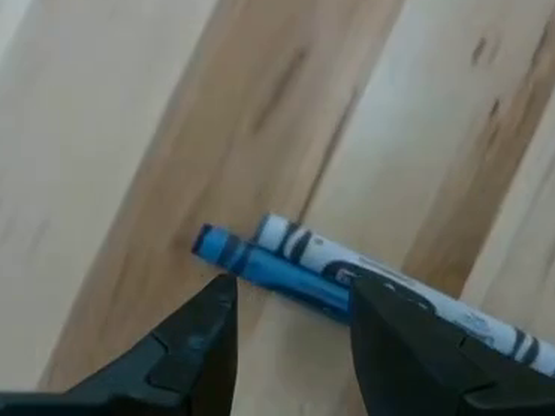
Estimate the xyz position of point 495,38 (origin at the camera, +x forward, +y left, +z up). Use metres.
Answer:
(0.127, -0.056, 0.043)

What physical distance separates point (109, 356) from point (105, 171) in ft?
0.155

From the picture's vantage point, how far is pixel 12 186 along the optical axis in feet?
0.394

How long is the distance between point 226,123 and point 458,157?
0.060m

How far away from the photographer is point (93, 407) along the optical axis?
0.109 ft

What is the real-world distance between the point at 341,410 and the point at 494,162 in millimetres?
74

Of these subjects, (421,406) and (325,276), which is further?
(325,276)

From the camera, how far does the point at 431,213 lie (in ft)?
0.410

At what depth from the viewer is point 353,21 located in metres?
0.125

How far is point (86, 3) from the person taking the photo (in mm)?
122

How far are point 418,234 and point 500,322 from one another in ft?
0.096

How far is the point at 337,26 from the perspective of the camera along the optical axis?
125 millimetres

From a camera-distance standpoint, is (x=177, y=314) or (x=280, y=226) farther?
(x=280, y=226)

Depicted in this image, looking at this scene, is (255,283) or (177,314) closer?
(177,314)

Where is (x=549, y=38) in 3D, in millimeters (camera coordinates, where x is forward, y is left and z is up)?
(127, -70, 44)

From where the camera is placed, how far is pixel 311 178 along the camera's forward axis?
0.124m

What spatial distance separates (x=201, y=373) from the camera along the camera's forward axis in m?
0.062

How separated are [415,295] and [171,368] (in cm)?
7.2

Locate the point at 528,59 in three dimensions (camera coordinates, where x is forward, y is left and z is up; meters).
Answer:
(0.127, -0.064, 0.038)

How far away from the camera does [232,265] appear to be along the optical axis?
0.118 m

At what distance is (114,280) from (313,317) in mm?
51
